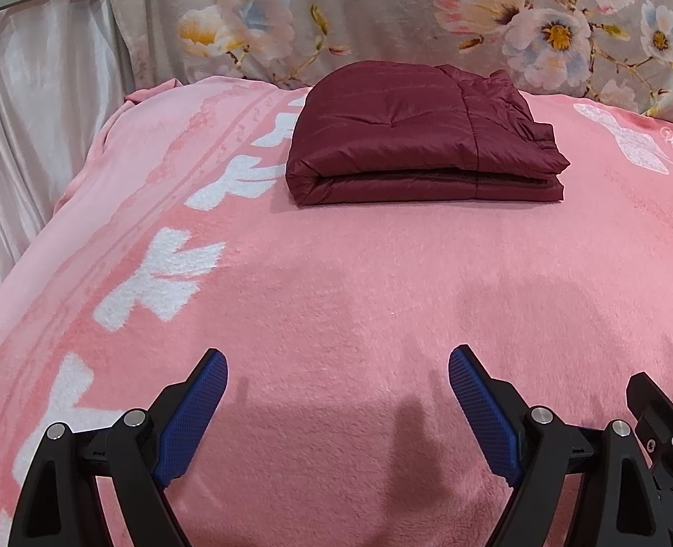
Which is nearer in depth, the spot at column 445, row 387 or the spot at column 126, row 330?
The spot at column 445, row 387.
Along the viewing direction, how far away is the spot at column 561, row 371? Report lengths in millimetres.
124 millimetres.
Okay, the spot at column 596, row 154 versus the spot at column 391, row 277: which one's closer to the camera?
The spot at column 391, row 277.
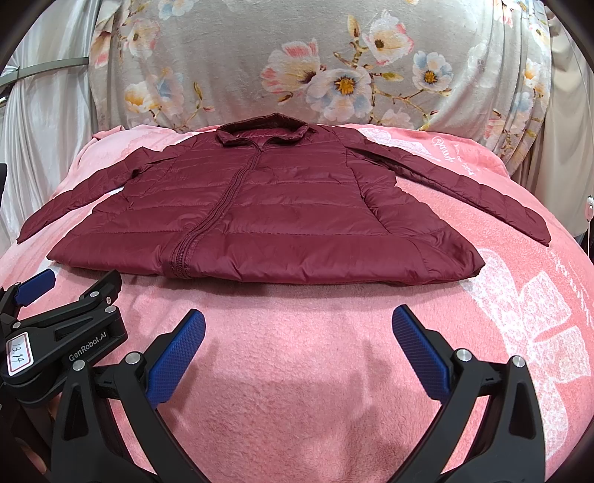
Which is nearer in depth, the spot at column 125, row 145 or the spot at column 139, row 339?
The spot at column 139, row 339.
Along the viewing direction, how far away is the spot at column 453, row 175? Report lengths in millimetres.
408 millimetres.
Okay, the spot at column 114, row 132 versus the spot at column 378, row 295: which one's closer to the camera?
The spot at column 378, row 295.
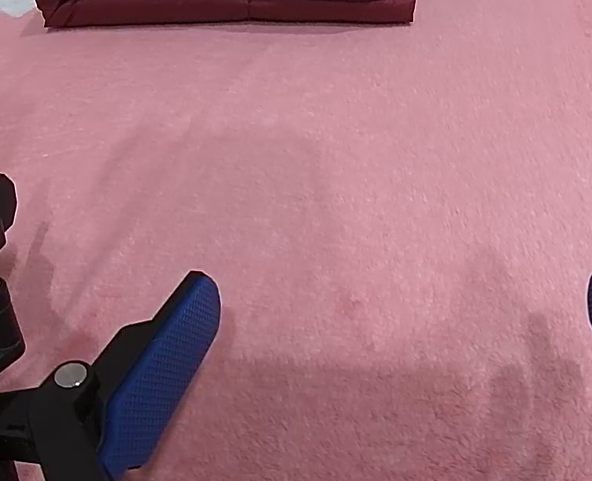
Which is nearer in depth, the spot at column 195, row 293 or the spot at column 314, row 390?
The spot at column 195, row 293.
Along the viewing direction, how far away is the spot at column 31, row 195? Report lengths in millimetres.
189 millimetres.
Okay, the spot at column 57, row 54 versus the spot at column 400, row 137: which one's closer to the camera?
The spot at column 400, row 137.
